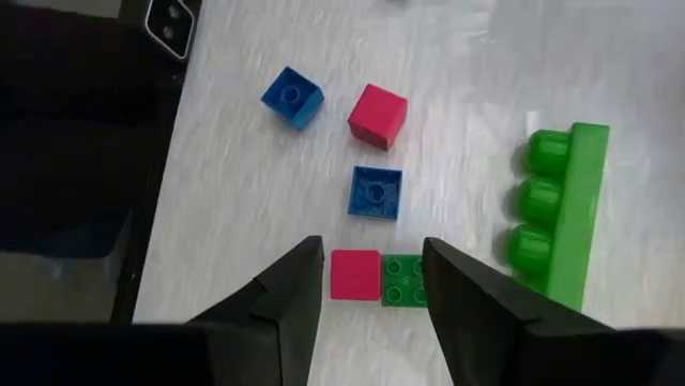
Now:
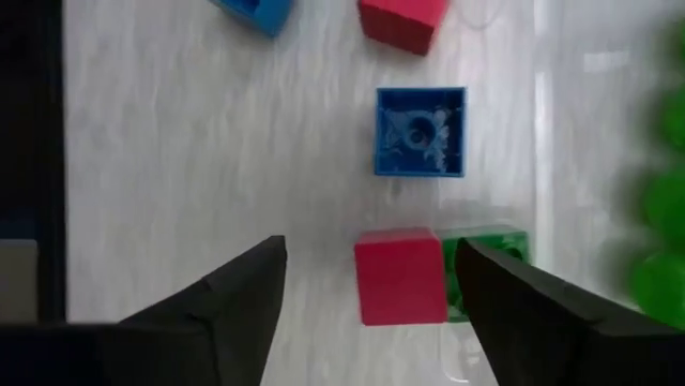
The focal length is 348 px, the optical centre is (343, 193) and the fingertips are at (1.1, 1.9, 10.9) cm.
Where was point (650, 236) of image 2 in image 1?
[511, 271]
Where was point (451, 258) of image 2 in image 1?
[386, 267]
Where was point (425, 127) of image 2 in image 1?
[379, 190]
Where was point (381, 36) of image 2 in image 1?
[362, 138]
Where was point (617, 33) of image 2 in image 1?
[493, 152]
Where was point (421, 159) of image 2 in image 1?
[375, 208]
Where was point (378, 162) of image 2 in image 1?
[350, 207]
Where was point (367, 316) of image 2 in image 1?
[334, 294]
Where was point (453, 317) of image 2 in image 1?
[385, 303]
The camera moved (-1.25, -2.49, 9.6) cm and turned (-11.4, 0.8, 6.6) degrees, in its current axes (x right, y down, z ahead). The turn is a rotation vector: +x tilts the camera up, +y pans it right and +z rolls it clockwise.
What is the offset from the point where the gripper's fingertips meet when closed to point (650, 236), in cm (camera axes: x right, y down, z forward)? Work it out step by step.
In image 1: (511, 271)
Lens distortion: small
Without the rotation = (511, 271) rotated by (11.4, -0.8, -6.6) degrees = (506, 181)
Disparity in x = 506 - 650 = -144 px
Pixels from centre = 506 - 343 = 163 px
Depth = (focal length * move right - pixels from centre * move ahead) / disparity = (348 * (-1.25) - 163 * 9.6) / (-144) = (-435 - 1564.8) / (-144) = -1999.8 / (-144) = 13.9 cm
Right of the camera = (x - centre x) * depth / focal length = (650 - 343) * 13.9 / 348 = 12.3 cm
Down from the camera = (y - centre y) * depth / focal length = (236 - 193) * 13.9 / 348 = 1.7 cm
From the fingertips = (right, down, depth) - fingertips = (12.3, 1.7, 13.9) - (1.1, 1.9, 10.9) = (11.2, -0.2, 3.0) cm
Is that point where the fingertips would close? no
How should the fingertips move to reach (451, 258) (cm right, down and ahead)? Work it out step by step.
In image 1: (386, 267)
Lens distortion: small
Without the rotation = (386, 267) rotated by (11.4, -0.8, -6.6) degrees = (384, 192)
Disparity in x = 384 - 451 = -67 px
Pixels from centre = 384 - 343 = 41 px
Depth = (focal length * move right - pixels from centre * move ahead) / disparity = (348 * (-1.25) - 41 * 9.6) / (-67) = (-435 - 393.6) / (-67) = -828.6 / (-67) = 12.4 cm
Right of the camera = (x - centre x) * depth / focal length = (451 - 343) * 12.4 / 348 = 3.8 cm
Down from the camera = (y - centre y) * depth / focal length = (258 - 193) * 12.4 / 348 = 2.3 cm
From the fingertips = (right, down, depth) - fingertips = (3.8, 2.3, 12.4) - (1.1, 1.9, 10.9) = (2.7, 0.4, 1.5) cm
Is that point where the fingertips would close? maybe
